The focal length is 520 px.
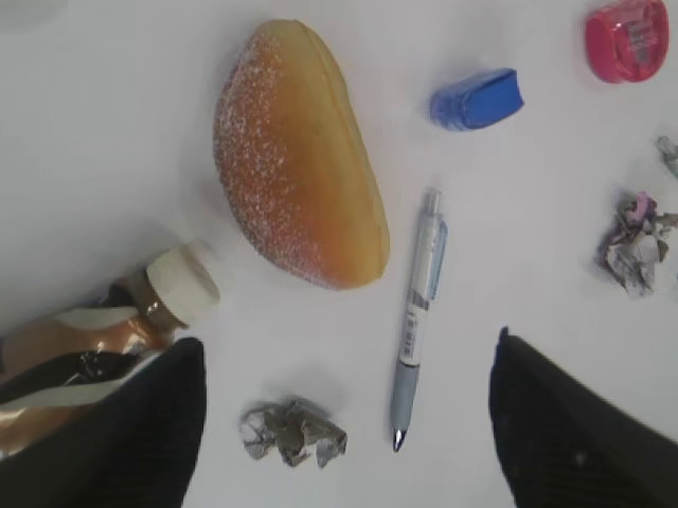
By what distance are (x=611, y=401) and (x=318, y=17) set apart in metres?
0.294

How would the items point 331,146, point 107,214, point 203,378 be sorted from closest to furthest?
point 203,378, point 331,146, point 107,214

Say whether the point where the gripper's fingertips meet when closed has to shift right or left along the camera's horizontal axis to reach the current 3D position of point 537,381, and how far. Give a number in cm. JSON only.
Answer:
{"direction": "right", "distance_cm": 3.4}

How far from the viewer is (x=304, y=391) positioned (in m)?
0.285

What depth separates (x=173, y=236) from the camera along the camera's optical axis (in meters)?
0.251

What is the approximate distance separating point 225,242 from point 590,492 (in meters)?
0.205

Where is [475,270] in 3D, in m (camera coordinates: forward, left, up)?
(0.292, -0.076, -0.019)

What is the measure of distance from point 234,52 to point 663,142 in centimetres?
24.1

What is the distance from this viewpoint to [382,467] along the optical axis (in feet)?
1.013

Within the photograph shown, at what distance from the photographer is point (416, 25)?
254mm

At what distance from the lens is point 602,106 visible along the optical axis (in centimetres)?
28.6

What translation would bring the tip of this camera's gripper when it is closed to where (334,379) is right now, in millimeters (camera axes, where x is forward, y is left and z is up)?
(167, 5, -47)

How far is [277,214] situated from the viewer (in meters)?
0.197

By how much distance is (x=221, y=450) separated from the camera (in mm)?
282

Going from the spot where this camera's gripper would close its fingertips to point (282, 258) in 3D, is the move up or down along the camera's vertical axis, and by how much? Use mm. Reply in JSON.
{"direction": "up", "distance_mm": 23}

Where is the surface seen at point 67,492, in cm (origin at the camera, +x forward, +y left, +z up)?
(6.3, 3.3, -3.1)

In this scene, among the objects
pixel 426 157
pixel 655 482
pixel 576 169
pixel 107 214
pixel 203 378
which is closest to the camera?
pixel 655 482

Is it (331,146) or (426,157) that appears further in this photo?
(426,157)

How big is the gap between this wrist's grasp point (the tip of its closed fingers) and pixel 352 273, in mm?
99

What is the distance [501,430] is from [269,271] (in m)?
0.169

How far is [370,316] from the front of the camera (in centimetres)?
28.4

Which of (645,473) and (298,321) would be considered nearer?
(645,473)

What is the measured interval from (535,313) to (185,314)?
20.0 cm

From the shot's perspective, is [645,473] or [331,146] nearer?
[645,473]

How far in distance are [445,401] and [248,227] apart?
17.5 cm

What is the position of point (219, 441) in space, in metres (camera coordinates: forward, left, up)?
(0.281, 0.064, -0.110)

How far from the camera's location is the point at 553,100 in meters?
0.279
